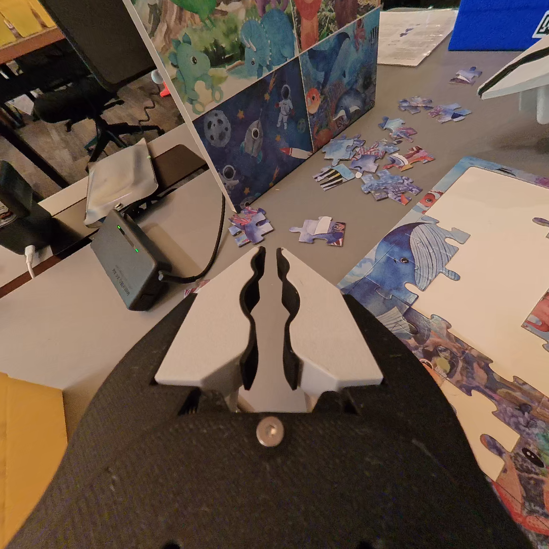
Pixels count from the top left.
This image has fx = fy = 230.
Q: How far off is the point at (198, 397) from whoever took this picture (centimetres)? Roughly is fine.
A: Approx. 6 centimetres
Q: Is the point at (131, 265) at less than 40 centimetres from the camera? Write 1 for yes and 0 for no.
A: 1
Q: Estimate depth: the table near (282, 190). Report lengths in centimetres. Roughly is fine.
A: Approx. 31 centimetres
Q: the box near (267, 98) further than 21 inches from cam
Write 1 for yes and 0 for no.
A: 0
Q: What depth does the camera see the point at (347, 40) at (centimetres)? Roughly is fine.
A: Approx. 29 centimetres
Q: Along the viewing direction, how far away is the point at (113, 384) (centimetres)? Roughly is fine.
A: Approx. 6 centimetres
